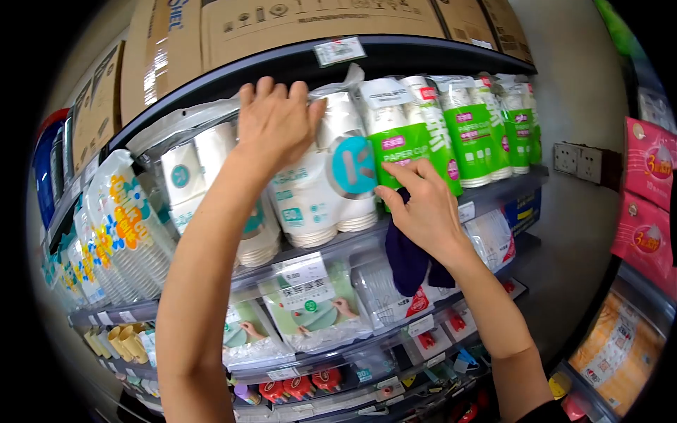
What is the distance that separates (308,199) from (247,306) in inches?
9.32

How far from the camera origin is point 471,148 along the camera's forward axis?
0.331 m

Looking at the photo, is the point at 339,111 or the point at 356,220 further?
the point at 356,220

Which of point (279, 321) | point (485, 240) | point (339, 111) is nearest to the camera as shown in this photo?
point (339, 111)

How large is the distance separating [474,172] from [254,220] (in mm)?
368

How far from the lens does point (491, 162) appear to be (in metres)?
0.341

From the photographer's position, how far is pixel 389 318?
40.5 cm

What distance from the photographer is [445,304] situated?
0.424m

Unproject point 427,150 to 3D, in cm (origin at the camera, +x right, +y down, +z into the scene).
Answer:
(10.1, -9.7, 29.3)

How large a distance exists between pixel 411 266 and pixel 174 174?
13.31 inches

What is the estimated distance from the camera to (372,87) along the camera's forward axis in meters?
0.267

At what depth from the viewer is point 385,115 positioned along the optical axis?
278 mm

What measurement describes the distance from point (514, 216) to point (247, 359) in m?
0.766

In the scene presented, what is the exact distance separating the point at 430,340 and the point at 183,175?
624mm

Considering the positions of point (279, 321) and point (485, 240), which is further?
point (485, 240)

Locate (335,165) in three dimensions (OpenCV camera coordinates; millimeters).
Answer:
(-28, -65, 264)

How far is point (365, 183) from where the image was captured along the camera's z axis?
287mm

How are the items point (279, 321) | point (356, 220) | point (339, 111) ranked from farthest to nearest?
point (279, 321), point (356, 220), point (339, 111)

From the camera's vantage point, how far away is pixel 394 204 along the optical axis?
0.251 meters

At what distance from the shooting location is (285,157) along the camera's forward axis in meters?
0.206

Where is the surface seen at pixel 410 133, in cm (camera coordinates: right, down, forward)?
(7.2, -11.6, 27.8)

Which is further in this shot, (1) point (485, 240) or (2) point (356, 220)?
(1) point (485, 240)

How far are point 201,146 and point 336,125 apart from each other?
17.6 cm
